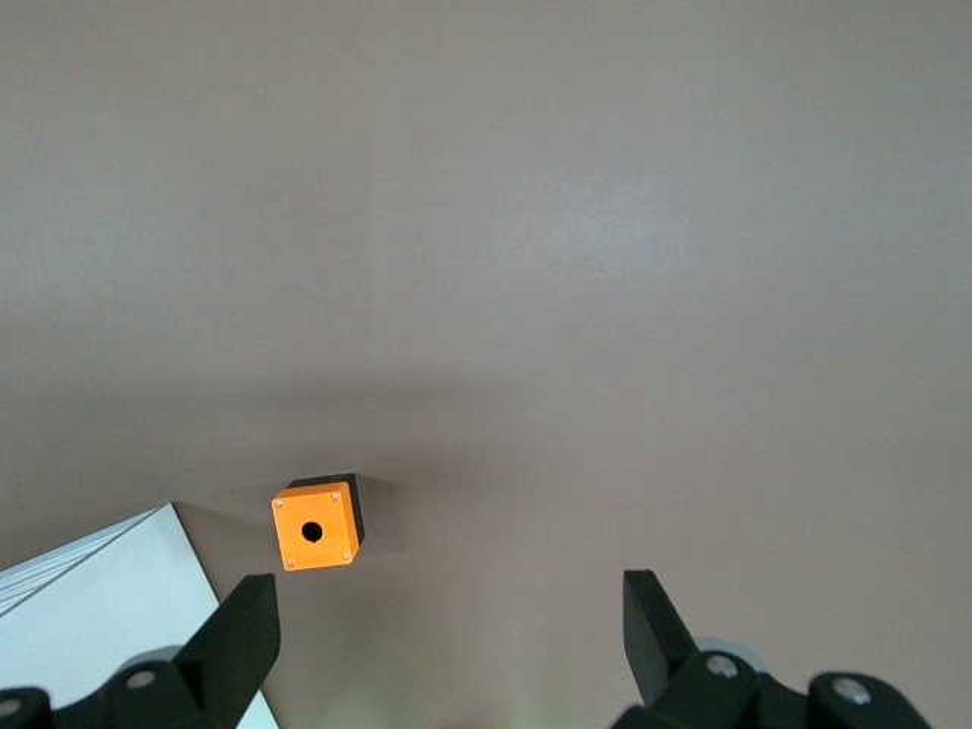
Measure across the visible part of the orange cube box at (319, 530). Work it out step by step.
Physical span: about 9.1 cm
Endpoints: (311, 479), (325, 566)
Span in the image = sqrt((325 - 311)^2 + (566 - 479)^2) = 88 px
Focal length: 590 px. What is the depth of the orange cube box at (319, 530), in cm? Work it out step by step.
Distance from the camera = focal length * physical span / span in the image = 590 * 9.1 / 88 = 61.0 cm
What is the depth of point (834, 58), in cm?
58.1
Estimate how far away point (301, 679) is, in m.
0.684
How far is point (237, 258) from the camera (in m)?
0.618
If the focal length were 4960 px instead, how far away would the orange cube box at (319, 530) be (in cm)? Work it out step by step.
Distance from the camera = focal length * physical span / span in the image = 4960 * 9.1 / 88 = 512.9 cm
